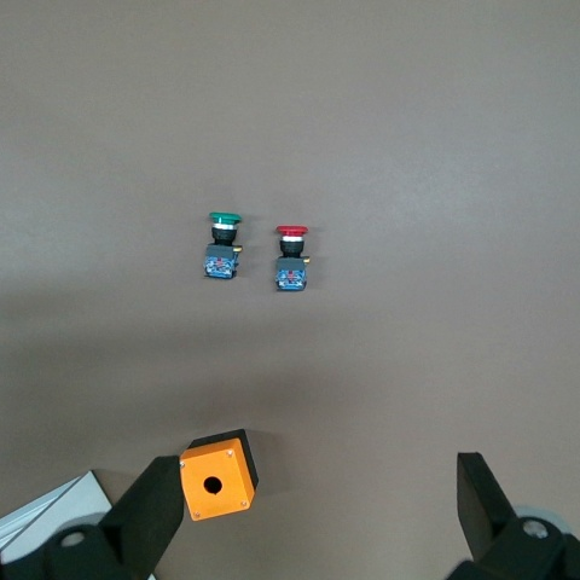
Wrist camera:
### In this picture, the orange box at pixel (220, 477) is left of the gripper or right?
left

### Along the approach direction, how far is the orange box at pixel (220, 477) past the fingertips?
36.8 cm

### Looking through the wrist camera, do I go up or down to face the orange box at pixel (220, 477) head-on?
down

